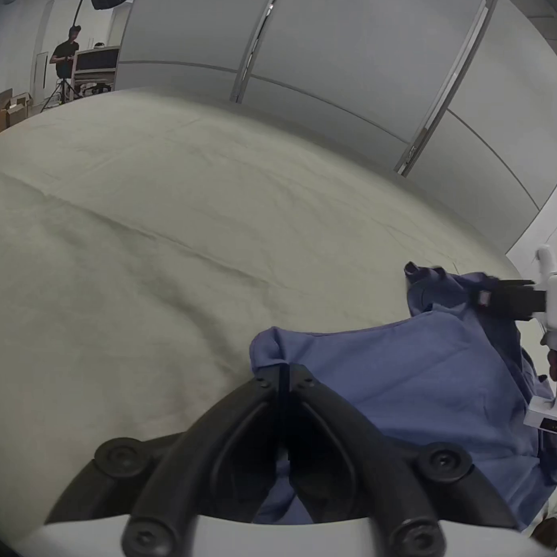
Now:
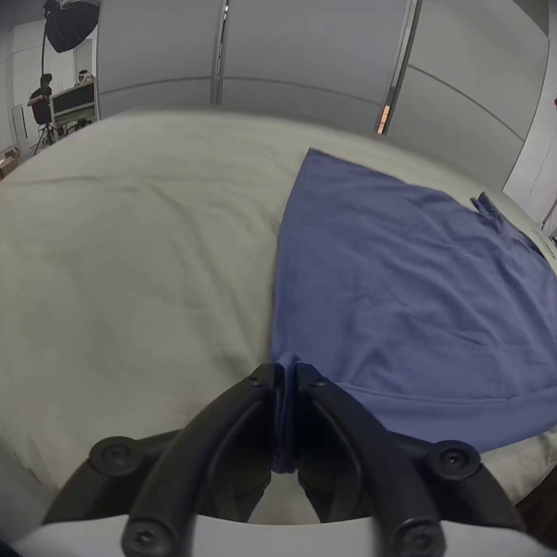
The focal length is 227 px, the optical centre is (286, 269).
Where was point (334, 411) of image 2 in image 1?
on the gripper
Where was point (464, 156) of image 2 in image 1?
[478, 214]
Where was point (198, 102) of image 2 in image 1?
[218, 95]
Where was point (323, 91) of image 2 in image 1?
[353, 115]
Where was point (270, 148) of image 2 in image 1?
[285, 190]
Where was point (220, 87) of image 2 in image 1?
[244, 84]
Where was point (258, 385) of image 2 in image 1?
on the gripper
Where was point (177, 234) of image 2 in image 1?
[113, 372]
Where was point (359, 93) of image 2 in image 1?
[389, 127]
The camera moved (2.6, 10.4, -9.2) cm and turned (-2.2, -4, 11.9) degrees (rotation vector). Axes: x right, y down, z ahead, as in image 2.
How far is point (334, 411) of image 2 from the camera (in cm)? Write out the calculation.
In image 1: it moves with the camera, so can't triangulate
Depth by eye ≈ 7.5 cm
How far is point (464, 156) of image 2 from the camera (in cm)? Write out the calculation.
In image 1: (478, 214)
Lens distortion: too large to triangulate
Depth by eye ≈ 113.0 cm
